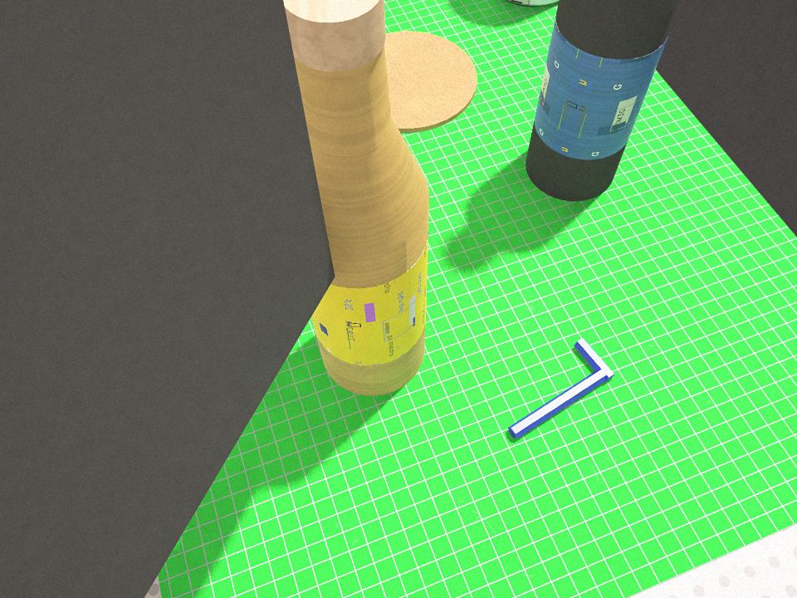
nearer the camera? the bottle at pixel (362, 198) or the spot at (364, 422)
the bottle at pixel (362, 198)
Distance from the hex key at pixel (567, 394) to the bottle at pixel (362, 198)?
7.3 inches
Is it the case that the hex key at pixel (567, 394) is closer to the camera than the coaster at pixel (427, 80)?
yep
